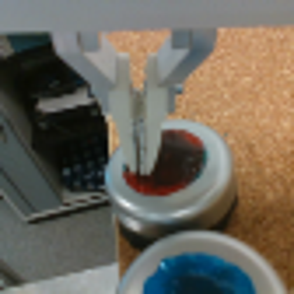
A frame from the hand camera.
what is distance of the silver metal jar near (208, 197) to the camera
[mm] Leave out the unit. 167
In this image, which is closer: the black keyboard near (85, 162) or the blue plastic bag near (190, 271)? blue plastic bag
